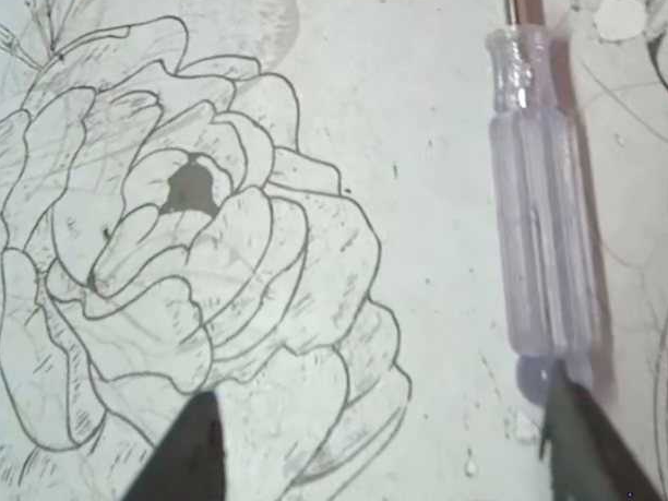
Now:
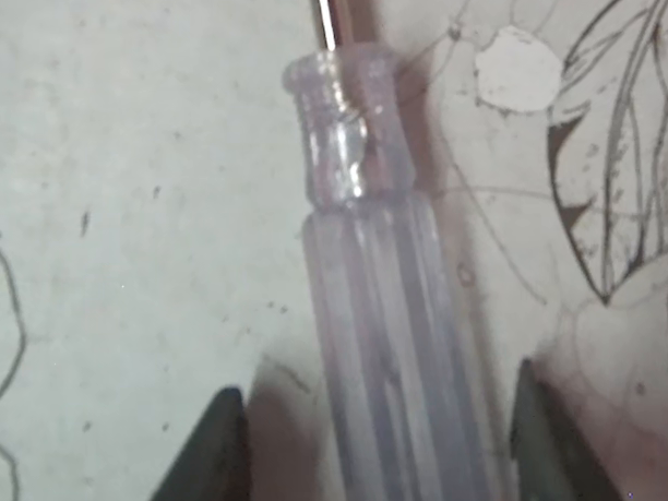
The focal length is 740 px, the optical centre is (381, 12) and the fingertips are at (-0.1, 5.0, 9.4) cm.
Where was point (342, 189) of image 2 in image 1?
[515, 103]
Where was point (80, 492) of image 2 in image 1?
[433, 319]
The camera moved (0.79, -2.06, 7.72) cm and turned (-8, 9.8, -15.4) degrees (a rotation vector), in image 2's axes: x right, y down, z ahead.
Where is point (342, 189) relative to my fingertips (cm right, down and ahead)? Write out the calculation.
Same point in image 1: (515, 103)
Lens distortion: small
Corrected for the turn = (515, 103) rotated by (8, -9.8, 15.4) degrees = (373, 14)
Disparity in y = 14 − 189 = -175 px
Pixels from centre = 14 − 12 = 2 px
Depth = (focal length × move down − pixels from centre × move ahead) / disparity = (740 × (-2.06) − 2 × 7.72) / (-175) = (-1524.4 − 15.44) / (-175) = -1539.84 / (-175) = 8.8 cm
Right of the camera = (x − centre x) × depth / focal length = (342 − 381) × 8.8 / 740 = -0.5 cm
Down from the camera = (y − centre y) × depth / focal length = (189 − 12) × 8.8 / 740 = 2.1 cm
From the fingertips = (right, down, depth) − fingertips = (-0.5, 2.1, 8.8) − (-0.1, 5.0, 9.4) = (-0.4, -2.9, -0.6) cm
Would the fingertips close on that exact spot? no
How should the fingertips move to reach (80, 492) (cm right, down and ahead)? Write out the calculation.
Same point in image 1: (433, 319)
Lens distortion: small
Corrected for the turn = (433, 319) rotated by (8, -9.8, 15.4) degrees = (241, 193)
Disparity in y = 193 − 492 = -299 px
Pixels from centre = 193 − 12 = 181 px
Depth = (focal length × move down − pixels from centre × move ahead) / disparity = (740 × (-2.06) − 181 × 7.72) / (-299) = (-1524.4 − 1397.32) / (-299) = -2921.72 / (-299) = 9.8 cm
Right of the camera ≈ -4.0 cm
Down from the camera ≈ 6.0 cm
From the fingertips = (right, down, depth) − fingertips = (-4.0, 6.0, 9.8) − (-0.1, 5.0, 9.4) = (-3.9, 1.0, 0.4) cm
Would the fingertips close on that exact spot? maybe
